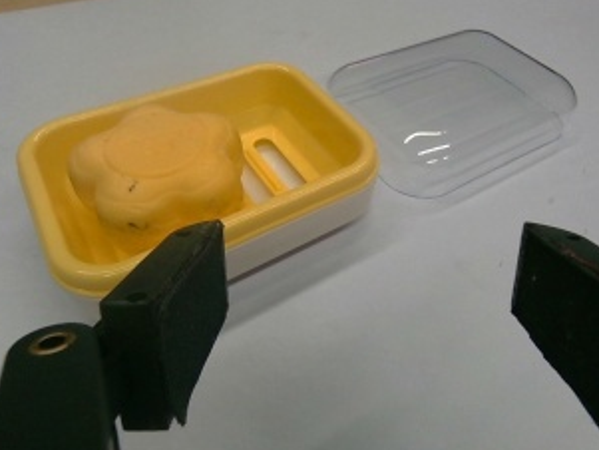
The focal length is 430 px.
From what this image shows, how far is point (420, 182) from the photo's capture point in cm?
21.8

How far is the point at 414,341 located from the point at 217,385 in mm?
74

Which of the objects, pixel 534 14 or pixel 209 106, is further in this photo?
pixel 534 14

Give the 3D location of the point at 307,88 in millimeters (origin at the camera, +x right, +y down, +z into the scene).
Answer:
(4, -66, 208)

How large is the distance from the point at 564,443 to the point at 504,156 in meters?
0.147

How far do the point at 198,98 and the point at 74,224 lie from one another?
7.9 centimetres

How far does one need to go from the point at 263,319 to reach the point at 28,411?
118mm

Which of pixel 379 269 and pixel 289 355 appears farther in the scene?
pixel 379 269

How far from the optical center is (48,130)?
0.183 m

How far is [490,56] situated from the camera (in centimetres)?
29.9

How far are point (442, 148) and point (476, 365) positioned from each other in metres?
0.123

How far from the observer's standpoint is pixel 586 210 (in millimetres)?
207

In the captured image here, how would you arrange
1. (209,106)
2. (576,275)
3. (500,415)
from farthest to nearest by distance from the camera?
(209,106) → (500,415) → (576,275)

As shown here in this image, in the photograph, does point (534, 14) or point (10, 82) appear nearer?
point (10, 82)

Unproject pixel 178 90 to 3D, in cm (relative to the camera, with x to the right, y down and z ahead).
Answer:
(-5.5, -6.2, 20.2)

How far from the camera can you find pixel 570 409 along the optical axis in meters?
0.147

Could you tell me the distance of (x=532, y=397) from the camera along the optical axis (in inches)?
5.88

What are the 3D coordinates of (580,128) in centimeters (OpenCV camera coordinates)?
(17.0, -5.9, 24.9)

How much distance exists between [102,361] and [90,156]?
113mm

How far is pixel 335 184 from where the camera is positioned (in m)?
0.166

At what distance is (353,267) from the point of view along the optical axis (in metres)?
0.185

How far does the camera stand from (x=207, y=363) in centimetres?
15.8

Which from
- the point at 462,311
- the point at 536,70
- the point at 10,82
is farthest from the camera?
the point at 536,70
